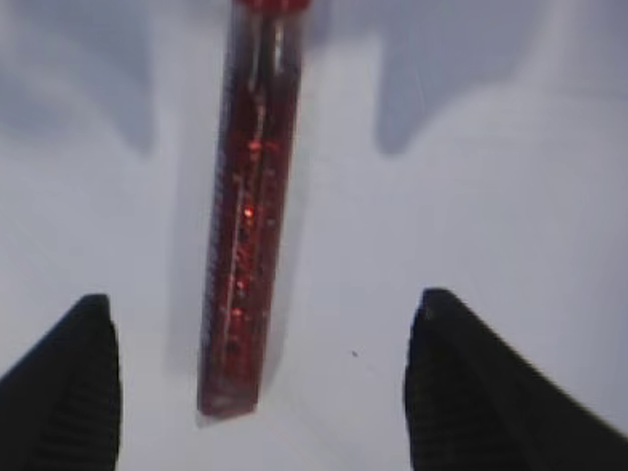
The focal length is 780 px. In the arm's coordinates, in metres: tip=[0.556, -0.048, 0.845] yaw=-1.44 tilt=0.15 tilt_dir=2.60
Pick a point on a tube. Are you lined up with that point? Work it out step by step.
Tube: at (255, 164)
Spot straight below the gripper: (273, 185)
Offset right in the picture ≈ -0.003 m
Offset up in the picture ≈ 0.004 m
Picture right, in the arm's axes = (cos(yaw), sin(yaw)) = (cos(-1.44), sin(-1.44)) = (0.130, -0.991)
Picture up, in the arm's axes = (-sin(yaw), cos(yaw)) = (0.991, 0.130)
Move = offset right × picture right + offset up × picture up = -0.003 × (0.130, -0.991) + 0.004 × (0.991, 0.130) = (0.004, 0.003) m
New position = tip + move = (0.556, -0.048) + (0.004, 0.003) = (0.560, -0.045) m
Length of the move = √(0.004² + 0.003²) = 0.005 m
Lined up (within 0.02 m)? 0.005 < 0.02, so yes
